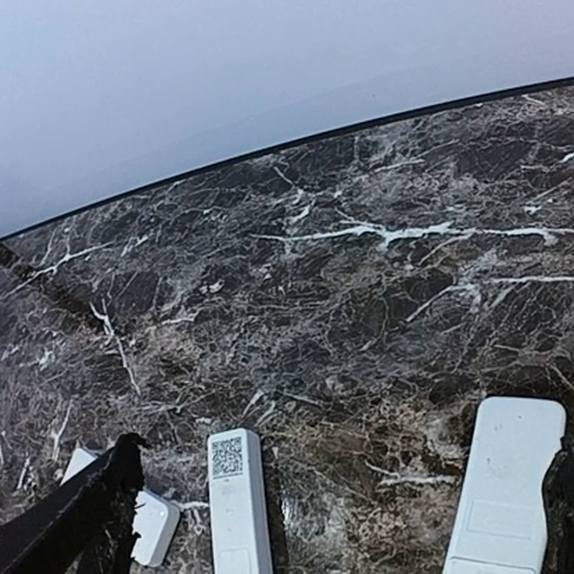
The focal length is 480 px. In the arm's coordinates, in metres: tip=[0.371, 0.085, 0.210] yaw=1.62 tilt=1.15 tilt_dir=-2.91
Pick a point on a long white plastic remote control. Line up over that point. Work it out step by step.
Long white plastic remote control: at (499, 533)
Spot straight below the gripper: (466, 525)
Offset right in the picture ~ 0.019 m
Offset up in the picture ~ -0.008 m
Picture right, in the arm's axes = (cos(yaw), sin(yaw)) = (cos(1.62), sin(1.62)) = (-0.049, 0.999)
Picture up, in the arm's axes = (-sin(yaw), cos(yaw)) = (-0.999, -0.049)
Move = offset right * picture right + offset up * picture up = 0.019 * (-0.049, 0.999) + (-0.008) * (-0.999, -0.049) = (0.007, 0.019) m
New position = tip + move = (0.371, 0.085) + (0.007, 0.019) = (0.378, 0.104) m
Distance to move = sqrt(0.007**2 + 0.019**2) = 0.02025 m
Lined up before moving (within 0.02 m)? 0.02025 >= 0.02, so no
